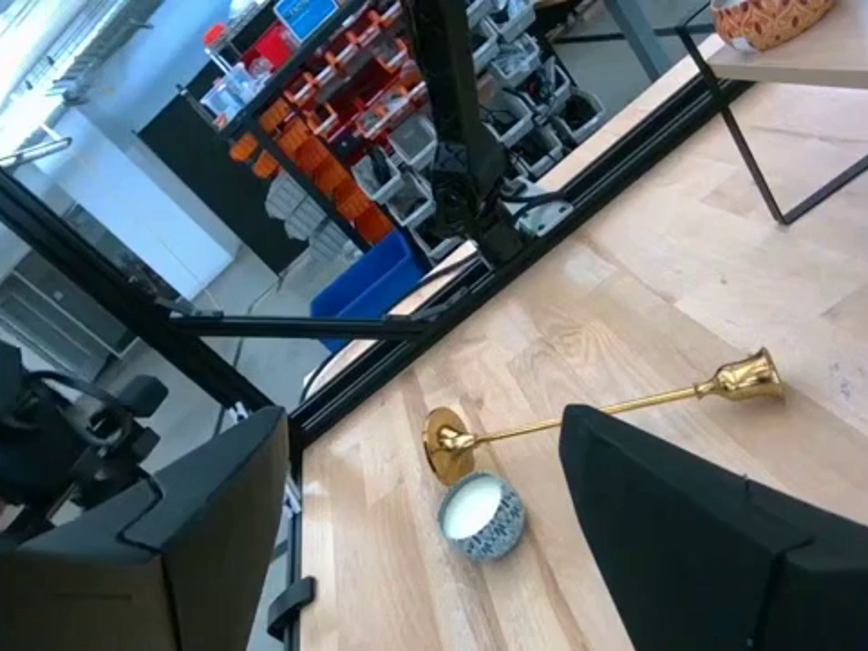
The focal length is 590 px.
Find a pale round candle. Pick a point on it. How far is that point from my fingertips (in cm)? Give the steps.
Where the fingertips would meet: at (423, 429), depth ≈ 10.9 cm
Pale round candle: at (474, 505), depth ≈ 42.2 cm
Ahead = object depth - fingertip depth = 42.2 - 10.9 = 31.3 cm
Right of the fingertips ≈ 6.8 cm
Down from the fingertips ≈ 10.8 cm
Distance = sqrt(ahead^2 + right^2 + down^2) = sqrt(31.3^2 + 6.8^2 + 10.8^2) = 33.8 cm
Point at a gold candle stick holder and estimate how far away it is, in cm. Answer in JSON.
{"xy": [747, 380], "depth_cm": 34.9}
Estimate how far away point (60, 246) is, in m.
0.617
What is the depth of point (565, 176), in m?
0.761
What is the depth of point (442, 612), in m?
0.418
